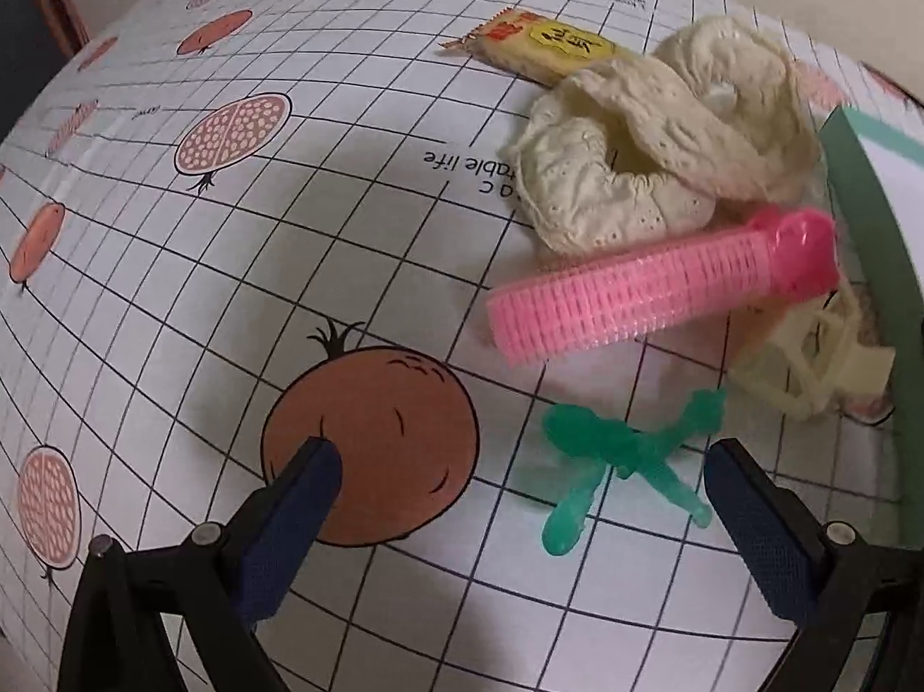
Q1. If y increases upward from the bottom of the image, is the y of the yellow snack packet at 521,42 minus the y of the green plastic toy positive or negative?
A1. positive

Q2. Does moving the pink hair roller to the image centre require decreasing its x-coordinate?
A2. yes

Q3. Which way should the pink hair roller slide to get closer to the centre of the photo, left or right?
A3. left

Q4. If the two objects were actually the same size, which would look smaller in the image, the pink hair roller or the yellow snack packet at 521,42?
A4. the yellow snack packet

